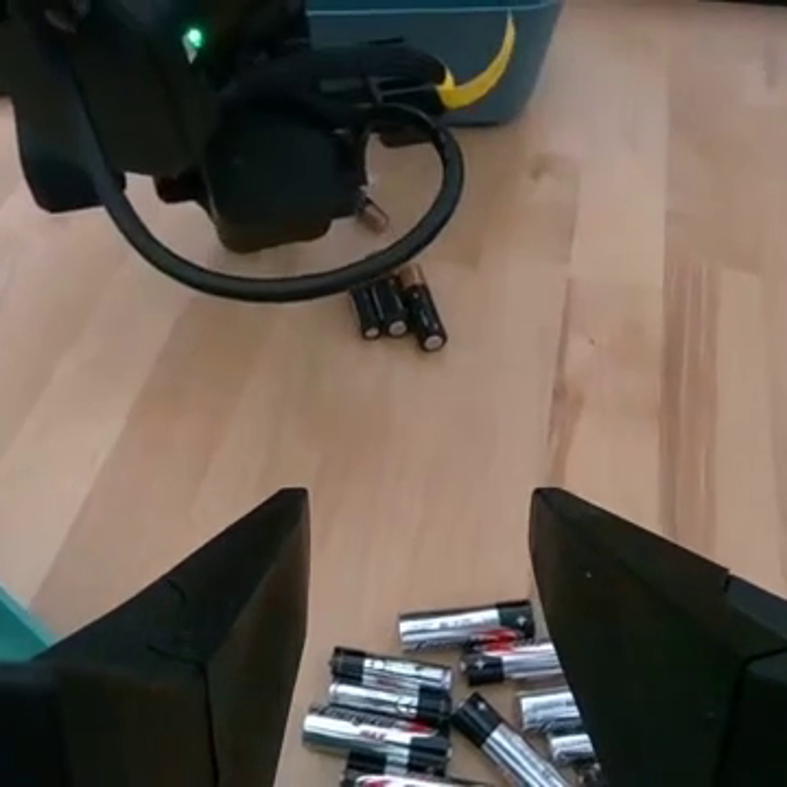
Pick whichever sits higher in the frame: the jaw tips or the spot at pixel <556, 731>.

The jaw tips

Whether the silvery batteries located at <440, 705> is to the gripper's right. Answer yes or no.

Yes

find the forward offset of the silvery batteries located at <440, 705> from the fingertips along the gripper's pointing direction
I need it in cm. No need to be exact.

10 cm

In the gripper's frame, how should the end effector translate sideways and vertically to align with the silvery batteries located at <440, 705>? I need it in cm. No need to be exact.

Right: 2 cm and down: 12 cm

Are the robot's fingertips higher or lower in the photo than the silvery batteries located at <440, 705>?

Higher

